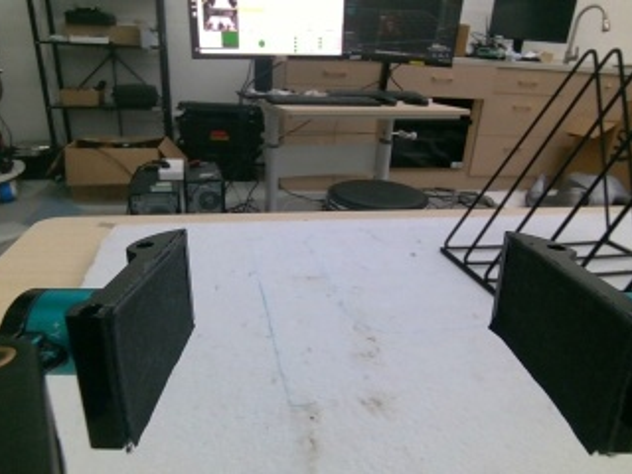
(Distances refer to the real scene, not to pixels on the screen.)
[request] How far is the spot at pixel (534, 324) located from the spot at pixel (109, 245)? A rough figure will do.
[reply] about 37 cm
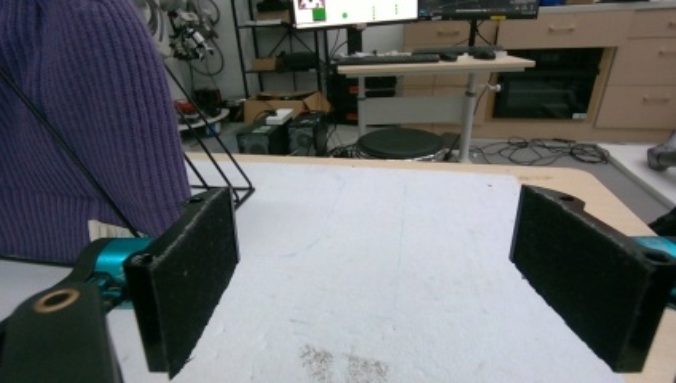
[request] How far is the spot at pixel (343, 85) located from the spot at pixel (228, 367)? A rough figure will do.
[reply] about 291 cm
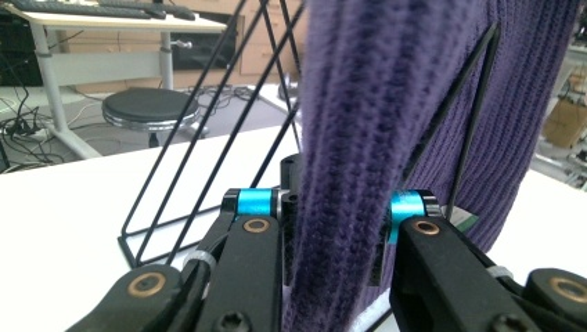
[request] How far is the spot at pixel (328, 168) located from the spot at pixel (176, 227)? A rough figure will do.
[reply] about 21 cm
